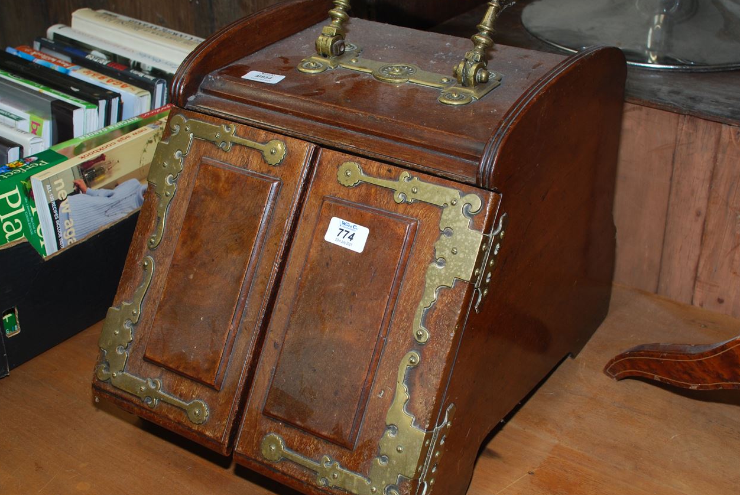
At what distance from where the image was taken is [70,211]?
133 centimetres

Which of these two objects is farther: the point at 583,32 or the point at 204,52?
the point at 583,32

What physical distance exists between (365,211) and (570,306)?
40 centimetres

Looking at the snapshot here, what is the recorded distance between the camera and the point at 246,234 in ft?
3.61

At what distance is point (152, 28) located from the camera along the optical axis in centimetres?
170

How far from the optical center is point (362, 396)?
100 cm

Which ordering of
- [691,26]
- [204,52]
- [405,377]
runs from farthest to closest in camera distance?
[691,26] > [204,52] > [405,377]

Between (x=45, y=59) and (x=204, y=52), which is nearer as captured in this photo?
(x=204, y=52)

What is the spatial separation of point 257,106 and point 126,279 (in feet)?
0.97

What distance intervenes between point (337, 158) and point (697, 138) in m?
0.64

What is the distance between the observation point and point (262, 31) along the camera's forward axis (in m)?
1.27

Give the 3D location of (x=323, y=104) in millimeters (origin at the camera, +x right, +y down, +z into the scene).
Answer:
(-58, -178, 1088)

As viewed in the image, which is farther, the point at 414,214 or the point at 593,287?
the point at 593,287

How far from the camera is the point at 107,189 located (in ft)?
4.53

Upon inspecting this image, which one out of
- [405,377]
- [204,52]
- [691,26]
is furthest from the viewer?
[691,26]

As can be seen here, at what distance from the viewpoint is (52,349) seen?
141 centimetres

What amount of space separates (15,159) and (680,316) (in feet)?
3.69

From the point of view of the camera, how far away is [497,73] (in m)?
1.15

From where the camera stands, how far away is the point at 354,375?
3.31 feet

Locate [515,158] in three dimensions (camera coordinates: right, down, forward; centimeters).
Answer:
(16, -10, 98)

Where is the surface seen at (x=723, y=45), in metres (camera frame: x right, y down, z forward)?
(0.63, -0.36, 1.54)

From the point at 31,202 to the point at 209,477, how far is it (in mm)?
489

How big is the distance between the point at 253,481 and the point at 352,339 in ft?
0.93
